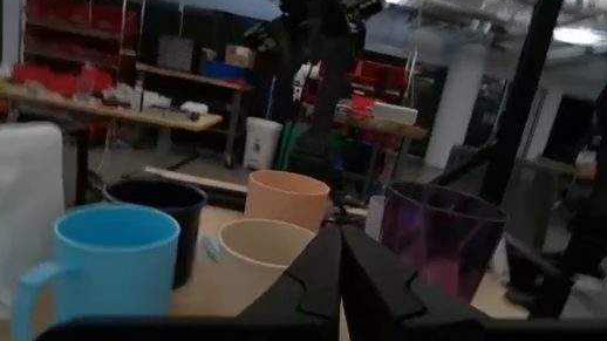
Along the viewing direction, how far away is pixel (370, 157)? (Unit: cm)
368.4 centimeters
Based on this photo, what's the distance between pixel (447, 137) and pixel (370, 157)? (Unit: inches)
93.8 inches
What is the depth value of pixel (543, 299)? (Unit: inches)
23.3 inches
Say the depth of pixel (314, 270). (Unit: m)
0.075 meters
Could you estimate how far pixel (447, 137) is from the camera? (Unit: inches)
217.9 inches
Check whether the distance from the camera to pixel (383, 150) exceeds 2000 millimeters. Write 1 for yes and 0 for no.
1
